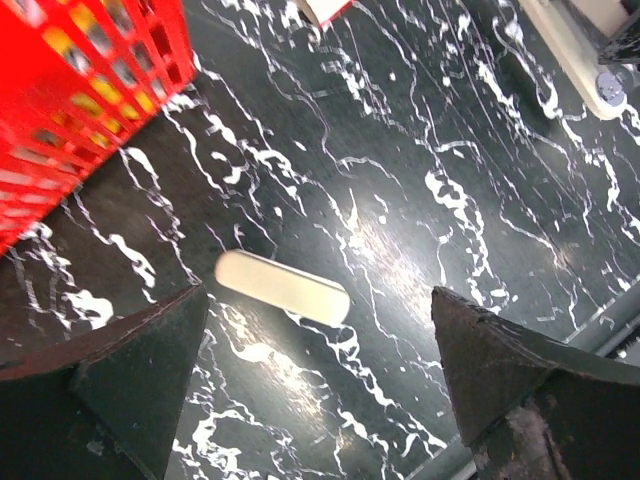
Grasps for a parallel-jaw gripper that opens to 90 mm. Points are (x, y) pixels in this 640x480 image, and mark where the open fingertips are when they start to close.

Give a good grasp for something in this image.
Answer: [[271, 313], [292, 254]]

